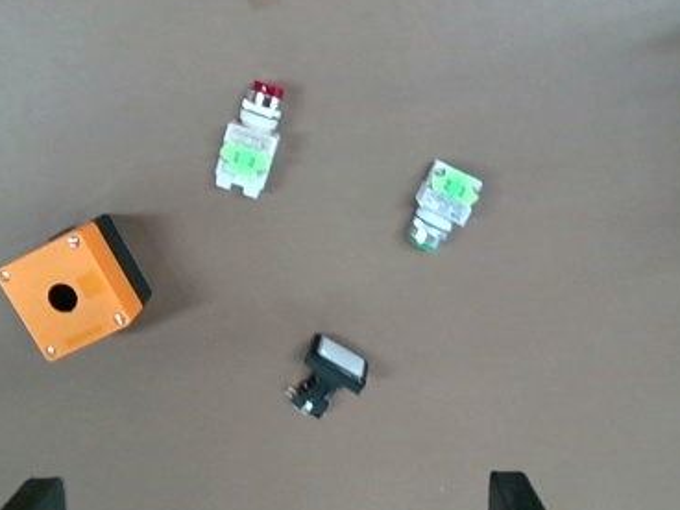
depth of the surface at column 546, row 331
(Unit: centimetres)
About 58 centimetres
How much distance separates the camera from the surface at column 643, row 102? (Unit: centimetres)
About 53 centimetres
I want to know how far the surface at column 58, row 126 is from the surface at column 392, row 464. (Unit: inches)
About 15 inches
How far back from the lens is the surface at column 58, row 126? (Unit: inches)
About 21 inches
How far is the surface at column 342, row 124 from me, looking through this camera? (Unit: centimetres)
About 54 centimetres
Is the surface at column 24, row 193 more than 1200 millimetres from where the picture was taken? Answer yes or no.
No
